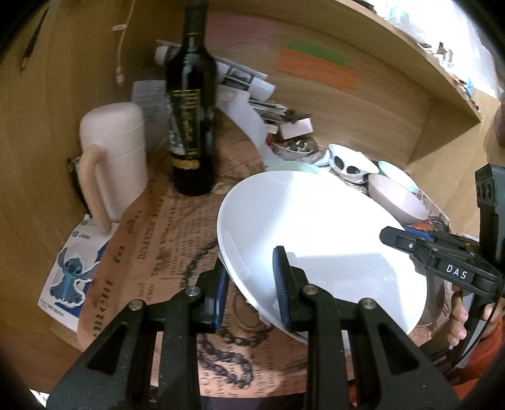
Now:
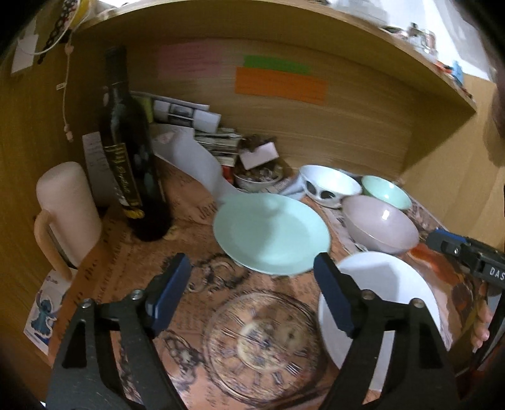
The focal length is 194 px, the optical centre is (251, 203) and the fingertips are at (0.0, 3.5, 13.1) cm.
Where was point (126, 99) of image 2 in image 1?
[201, 50]
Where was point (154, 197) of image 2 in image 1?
[210, 150]
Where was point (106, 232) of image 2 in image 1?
[150, 183]
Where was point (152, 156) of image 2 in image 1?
[215, 111]
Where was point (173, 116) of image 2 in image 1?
[230, 79]
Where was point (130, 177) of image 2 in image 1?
[196, 124]
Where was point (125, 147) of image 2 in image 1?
[199, 93]
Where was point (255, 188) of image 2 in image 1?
[291, 156]
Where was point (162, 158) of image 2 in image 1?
[225, 113]
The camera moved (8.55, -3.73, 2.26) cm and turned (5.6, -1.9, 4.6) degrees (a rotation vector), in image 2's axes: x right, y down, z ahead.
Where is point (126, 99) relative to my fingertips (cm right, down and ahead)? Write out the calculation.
Match in image 1: (201, 50)
Lens distortion: too large to triangulate
Estimated depth ~ 18.0 cm
Right of the camera ~ -15.7 cm
Down from the camera ~ -13.0 cm
Offset = (right, down, depth) - fingertips = (-15.7, -13.0, 18.0) - (0.0, 3.5, 13.1) = (-15.7, -16.5, 4.9) cm
Would closing now pinch that exact spot? no
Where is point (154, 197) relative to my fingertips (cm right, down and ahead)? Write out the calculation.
Match in image 1: (210, 150)
Lens distortion: too large to triangulate
Estimated depth ~ 25.5 cm
Right of the camera ~ -14.0 cm
Down from the camera ~ -0.8 cm
Offset = (right, down, depth) - fingertips = (-14.0, -0.8, 25.5) - (0.0, 3.5, 13.1) = (-14.0, -4.3, 12.4) cm
Would closing now pinch that exact spot? no
